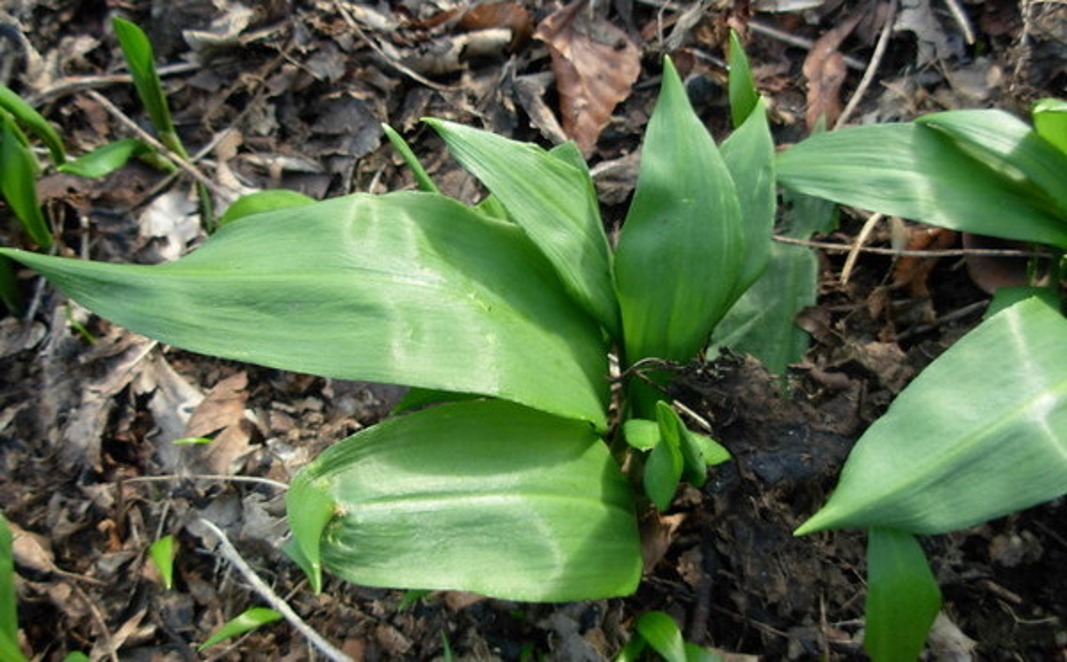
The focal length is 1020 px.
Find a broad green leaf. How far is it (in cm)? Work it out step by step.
Pixel: (472, 508)
Opposite edges: (287, 497), (632, 518)
Apparent span = √((632 − 287)² + (518 − 497)²) = 346 px
Actual span ≈ 8.6 cm
Distance = focal length × actual span / apparent span = 1020 × 8.6 / 346 = 25.4 cm
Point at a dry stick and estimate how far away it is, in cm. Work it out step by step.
Pixel: (918, 253)
Opposite edges: (776, 239), (1050, 257)
Apparent span = √((1050 − 776)² + (257 − 239)²) = 275 px
Actual span ≈ 8.4 cm
Distance = focal length × actual span / apparent span = 1020 × 8.4 / 275 = 31.2 cm
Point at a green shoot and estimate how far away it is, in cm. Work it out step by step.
Pixel: (240, 625)
Opposite edges: (198, 646), (274, 611)
Apparent span = √((274 − 198)² + (646 − 611)²) = 84 px
Actual span ≈ 2.6 cm
Distance = focal length × actual span / apparent span = 1020 × 2.6 / 84 = 31.6 cm
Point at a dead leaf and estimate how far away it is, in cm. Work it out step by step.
Pixel: (827, 75)
Opposite edges: (813, 129), (849, 18)
Apparent span = √((849 − 813)² + (129 − 18)²) = 117 px
Actual span ≈ 4.2 cm
Distance = focal length × actual span / apparent span = 1020 × 4.2 / 117 = 36.6 cm
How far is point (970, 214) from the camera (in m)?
0.281
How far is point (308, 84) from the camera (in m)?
0.418
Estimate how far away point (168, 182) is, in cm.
41.3
